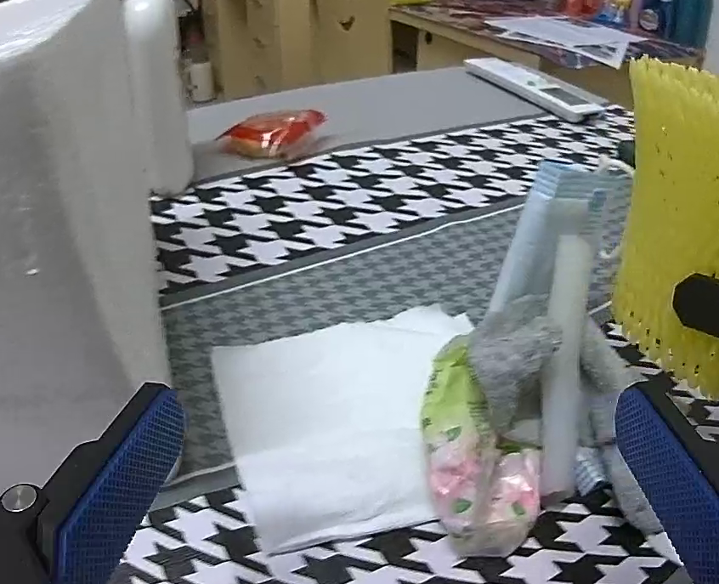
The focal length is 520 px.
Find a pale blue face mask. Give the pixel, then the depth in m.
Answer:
[540, 229], 0.208 m

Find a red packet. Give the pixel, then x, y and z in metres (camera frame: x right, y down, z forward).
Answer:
(276, 135), at (-0.065, -0.120, 0.389)

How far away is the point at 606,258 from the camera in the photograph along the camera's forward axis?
295 millimetres

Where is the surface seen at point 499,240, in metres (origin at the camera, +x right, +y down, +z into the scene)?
(0.086, -0.031, 0.312)

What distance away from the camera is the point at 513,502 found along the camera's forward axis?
0.164 meters

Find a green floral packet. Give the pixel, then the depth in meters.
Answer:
(480,484), 0.161 meters

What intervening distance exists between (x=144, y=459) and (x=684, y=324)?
0.555ft

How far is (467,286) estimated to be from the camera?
28.0 centimetres

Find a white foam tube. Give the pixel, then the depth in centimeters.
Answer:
(565, 365), 18.8 centimeters

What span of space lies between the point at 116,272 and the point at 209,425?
0.286 ft

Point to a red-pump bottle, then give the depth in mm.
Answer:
[149,67], 297 mm

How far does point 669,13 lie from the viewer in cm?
88.7

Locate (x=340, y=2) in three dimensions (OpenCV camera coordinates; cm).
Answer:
(-5.5, -68.3, 111.2)

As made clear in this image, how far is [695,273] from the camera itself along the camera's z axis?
0.507ft

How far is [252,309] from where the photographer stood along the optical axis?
267 millimetres

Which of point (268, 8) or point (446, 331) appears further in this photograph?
point (268, 8)

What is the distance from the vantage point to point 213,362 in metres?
0.228

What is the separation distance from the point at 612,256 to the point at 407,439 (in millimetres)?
184

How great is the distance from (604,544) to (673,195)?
0.129 m

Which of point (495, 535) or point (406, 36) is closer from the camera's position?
point (495, 535)

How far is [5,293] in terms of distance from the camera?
0.112 meters

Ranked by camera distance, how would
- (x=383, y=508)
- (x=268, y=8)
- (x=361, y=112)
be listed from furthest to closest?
1. (x=268, y=8)
2. (x=361, y=112)
3. (x=383, y=508)

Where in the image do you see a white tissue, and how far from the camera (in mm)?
[327, 424], 206 mm
